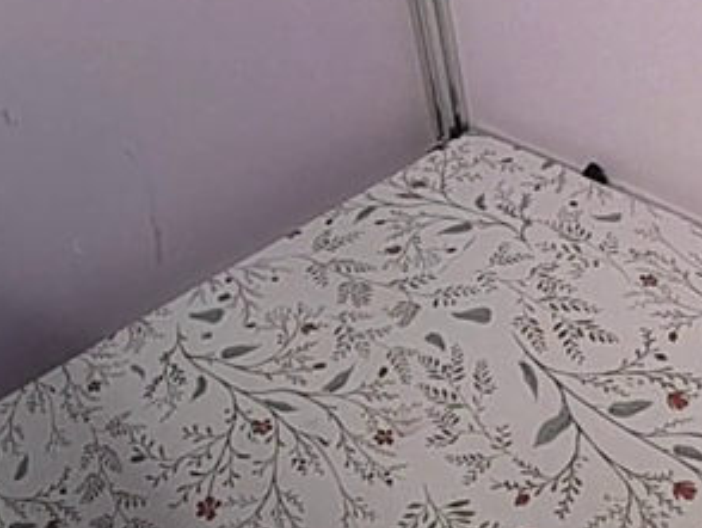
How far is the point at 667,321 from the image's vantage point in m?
0.576

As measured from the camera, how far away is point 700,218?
27.01 inches

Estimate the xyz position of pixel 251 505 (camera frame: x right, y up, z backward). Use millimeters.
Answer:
(-63, -157, -511)

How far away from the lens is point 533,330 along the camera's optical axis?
1.958 feet

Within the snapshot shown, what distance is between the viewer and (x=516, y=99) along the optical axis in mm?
819

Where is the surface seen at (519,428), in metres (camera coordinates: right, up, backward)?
(0.113, -0.107, -0.525)

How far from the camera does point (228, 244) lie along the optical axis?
81.4 cm

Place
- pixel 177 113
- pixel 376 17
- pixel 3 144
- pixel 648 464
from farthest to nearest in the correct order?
pixel 376 17, pixel 177 113, pixel 3 144, pixel 648 464

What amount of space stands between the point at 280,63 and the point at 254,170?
110mm

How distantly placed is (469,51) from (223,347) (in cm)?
41.7

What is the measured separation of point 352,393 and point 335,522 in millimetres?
112

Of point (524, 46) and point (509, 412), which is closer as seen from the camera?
point (509, 412)

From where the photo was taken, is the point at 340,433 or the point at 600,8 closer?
the point at 340,433

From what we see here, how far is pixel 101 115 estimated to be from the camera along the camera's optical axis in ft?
2.239

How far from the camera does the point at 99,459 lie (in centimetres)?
57.1

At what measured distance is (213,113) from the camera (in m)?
0.749

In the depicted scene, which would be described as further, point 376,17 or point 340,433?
point 376,17

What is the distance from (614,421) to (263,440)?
0.789ft

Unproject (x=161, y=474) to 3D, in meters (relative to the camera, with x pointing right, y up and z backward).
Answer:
(-0.132, -0.148, -0.549)

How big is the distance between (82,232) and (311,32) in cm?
29.5

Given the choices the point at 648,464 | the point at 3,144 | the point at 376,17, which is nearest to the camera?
the point at 648,464

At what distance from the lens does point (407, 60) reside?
33.95 inches

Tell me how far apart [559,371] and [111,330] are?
43.5 cm
